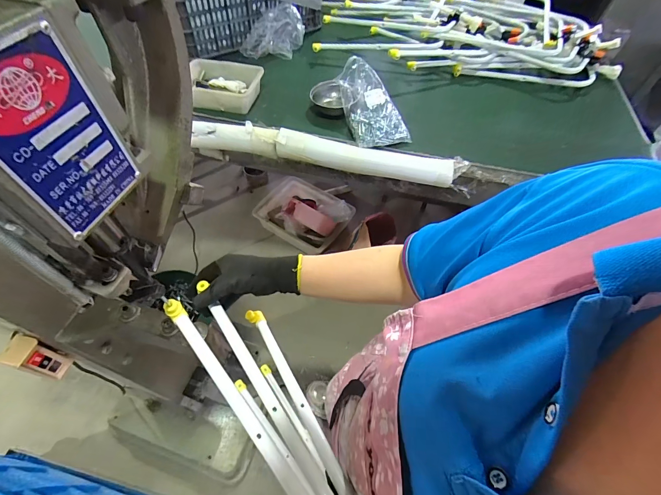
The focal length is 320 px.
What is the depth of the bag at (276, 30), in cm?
117.2
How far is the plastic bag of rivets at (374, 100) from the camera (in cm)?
91.3
